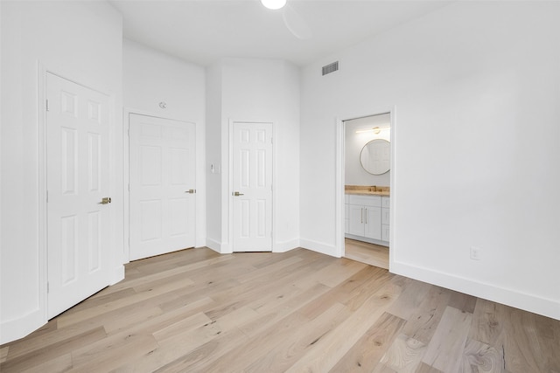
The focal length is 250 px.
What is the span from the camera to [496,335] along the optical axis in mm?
1924

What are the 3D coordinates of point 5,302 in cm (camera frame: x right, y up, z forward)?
(-200, -85, 182)

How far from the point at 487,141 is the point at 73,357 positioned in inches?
153

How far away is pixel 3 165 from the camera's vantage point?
181 cm

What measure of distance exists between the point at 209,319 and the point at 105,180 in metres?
1.84

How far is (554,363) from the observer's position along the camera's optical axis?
1.64 metres

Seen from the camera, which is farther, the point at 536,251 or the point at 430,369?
the point at 536,251

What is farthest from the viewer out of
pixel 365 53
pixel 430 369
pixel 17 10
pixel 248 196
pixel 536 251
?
pixel 248 196

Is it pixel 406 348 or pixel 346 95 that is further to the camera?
pixel 346 95

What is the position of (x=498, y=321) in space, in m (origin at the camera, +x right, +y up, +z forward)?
(1.84, -1.14, 2.11)

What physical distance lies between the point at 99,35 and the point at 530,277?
4.83 m

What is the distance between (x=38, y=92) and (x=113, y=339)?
2.05 meters

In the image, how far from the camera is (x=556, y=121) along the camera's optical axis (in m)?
2.16

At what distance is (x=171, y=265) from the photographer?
3.41 m

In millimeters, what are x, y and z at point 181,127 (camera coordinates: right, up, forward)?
(-1579, 940, 4008)

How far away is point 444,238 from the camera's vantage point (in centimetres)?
276

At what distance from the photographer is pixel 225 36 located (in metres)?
3.31

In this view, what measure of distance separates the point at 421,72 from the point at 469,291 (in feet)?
8.02

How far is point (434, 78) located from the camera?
9.20 feet

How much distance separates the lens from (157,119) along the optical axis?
3748 millimetres

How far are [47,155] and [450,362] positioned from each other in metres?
3.43

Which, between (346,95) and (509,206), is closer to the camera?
(509,206)

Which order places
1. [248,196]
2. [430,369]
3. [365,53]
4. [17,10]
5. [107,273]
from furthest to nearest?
[248,196], [365,53], [107,273], [17,10], [430,369]
